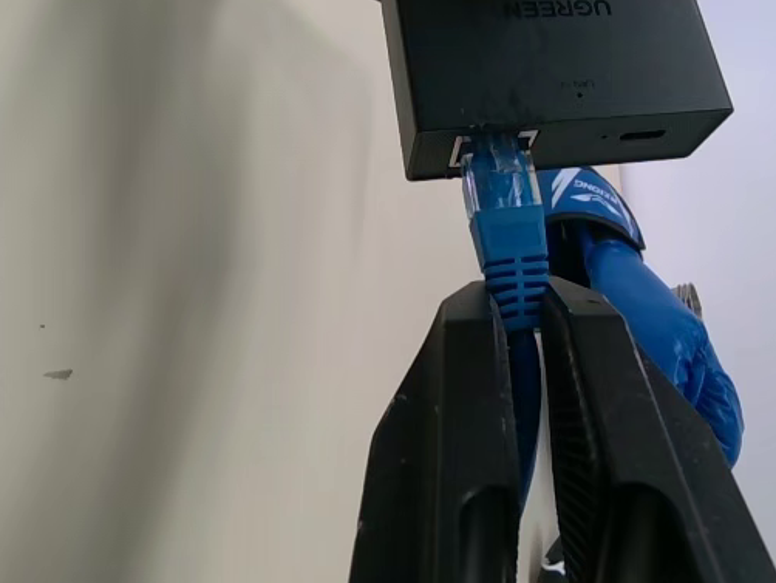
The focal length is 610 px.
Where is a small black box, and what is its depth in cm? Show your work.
Pixel: (571, 44)
Edges: (389, 49), (703, 22)
Size in pixels = √((703 - 389)² + (49 - 22)²) = 315 px
Real size ≈ 5.9 cm
Distance from the camera = focal length · real size / size in pixels = 610 · 5.9 / 315 = 11.4 cm
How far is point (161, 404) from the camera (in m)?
0.17
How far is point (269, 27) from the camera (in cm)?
24.3
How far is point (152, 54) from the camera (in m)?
0.19
